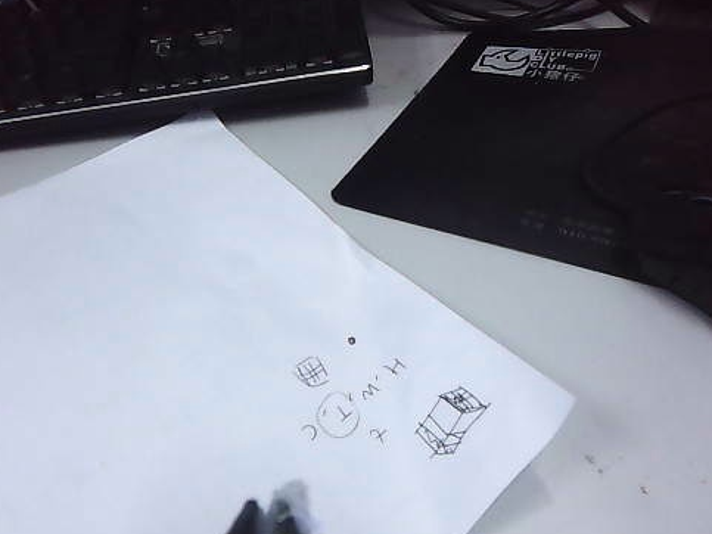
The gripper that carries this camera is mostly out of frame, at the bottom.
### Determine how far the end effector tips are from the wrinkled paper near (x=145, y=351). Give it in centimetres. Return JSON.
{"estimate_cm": 19.2}

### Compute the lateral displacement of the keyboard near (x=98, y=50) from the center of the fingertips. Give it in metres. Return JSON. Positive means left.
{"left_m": 0.141}

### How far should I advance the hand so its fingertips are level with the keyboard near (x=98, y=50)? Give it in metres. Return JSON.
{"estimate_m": 0.355}

